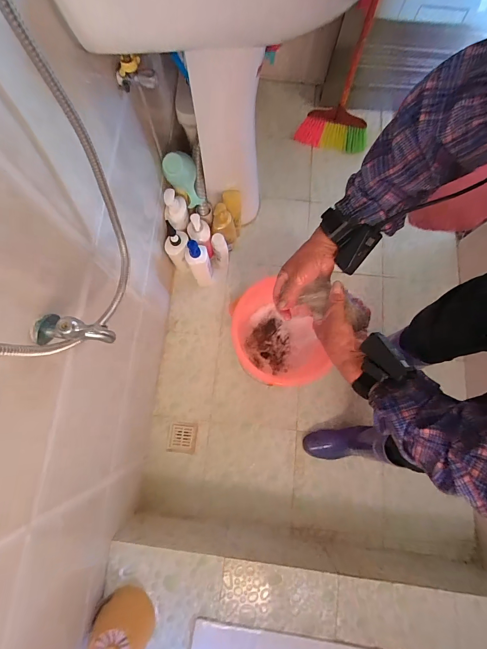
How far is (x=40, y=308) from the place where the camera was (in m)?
0.418

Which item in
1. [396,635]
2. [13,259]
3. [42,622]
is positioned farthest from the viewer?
[396,635]

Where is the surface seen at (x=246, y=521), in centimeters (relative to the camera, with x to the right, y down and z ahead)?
(0.8, 63.3, 98.7)

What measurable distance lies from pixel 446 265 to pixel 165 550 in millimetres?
1290

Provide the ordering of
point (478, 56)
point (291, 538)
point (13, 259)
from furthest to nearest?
point (291, 538) > point (13, 259) > point (478, 56)

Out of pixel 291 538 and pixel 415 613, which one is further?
pixel 291 538

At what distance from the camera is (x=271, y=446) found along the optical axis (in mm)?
1042

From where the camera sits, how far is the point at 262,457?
1037mm

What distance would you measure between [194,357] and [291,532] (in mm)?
648

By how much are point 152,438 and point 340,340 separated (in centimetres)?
80.8

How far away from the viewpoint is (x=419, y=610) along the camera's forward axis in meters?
0.799

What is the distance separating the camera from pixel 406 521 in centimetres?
102.1

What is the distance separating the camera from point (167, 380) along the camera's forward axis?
3.487 feet

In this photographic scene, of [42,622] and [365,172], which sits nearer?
[365,172]

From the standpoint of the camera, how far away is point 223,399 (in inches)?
42.22

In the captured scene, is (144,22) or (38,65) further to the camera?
(144,22)

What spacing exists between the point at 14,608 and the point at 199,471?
0.513 m

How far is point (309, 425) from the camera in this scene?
104.0 centimetres

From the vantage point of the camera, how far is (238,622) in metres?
0.788

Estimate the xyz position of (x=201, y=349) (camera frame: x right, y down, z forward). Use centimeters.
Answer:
(-14.7, 8.9, 108.0)

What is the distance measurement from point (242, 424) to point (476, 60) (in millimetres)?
996

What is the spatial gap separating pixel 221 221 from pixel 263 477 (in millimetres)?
844

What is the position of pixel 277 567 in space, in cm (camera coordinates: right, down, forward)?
(9.1, 63.8, 80.6)
